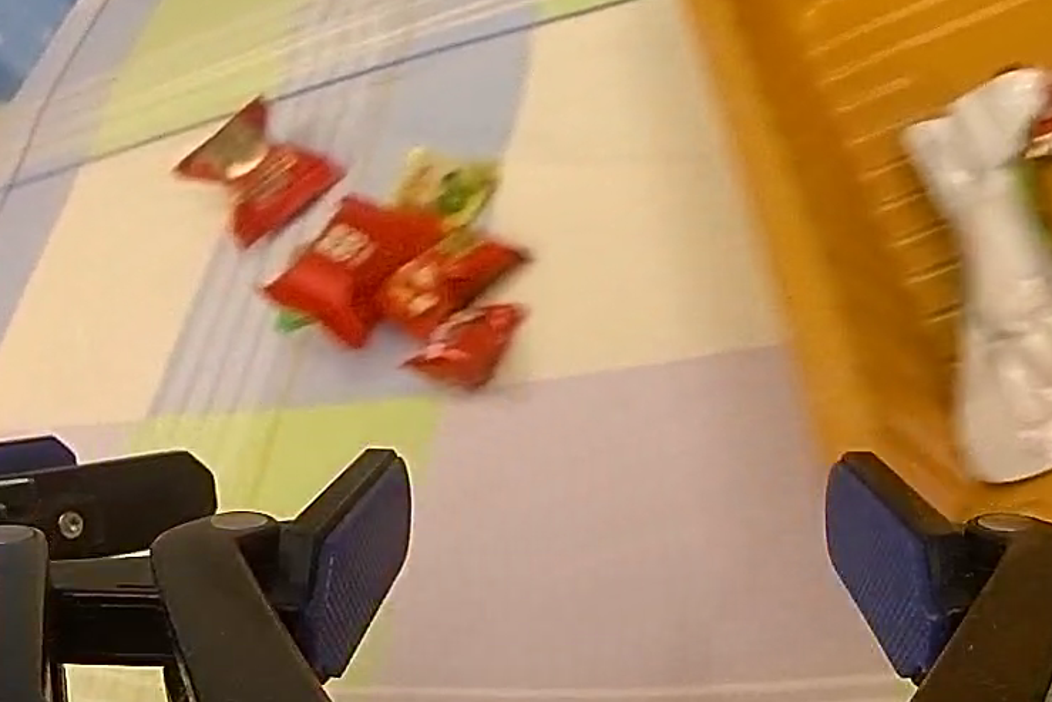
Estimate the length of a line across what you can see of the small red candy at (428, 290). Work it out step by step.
True size ≈ 4.3 cm
Endpoints: (393, 319), (494, 239)
Size in pixels = sqrt((494 - 393)^2 + (319 - 239)^2) = 129 px
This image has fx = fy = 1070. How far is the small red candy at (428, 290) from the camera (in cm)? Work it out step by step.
Distance = focal length * true size / size in pixels = 1070 * 4.3 / 129 = 35.7 cm
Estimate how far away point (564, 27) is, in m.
0.434
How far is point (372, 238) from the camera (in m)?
0.367
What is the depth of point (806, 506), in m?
0.262
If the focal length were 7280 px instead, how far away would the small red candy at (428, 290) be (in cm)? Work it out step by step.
Distance = focal length * true size / size in pixels = 7280 * 4.3 / 129 = 242.7 cm
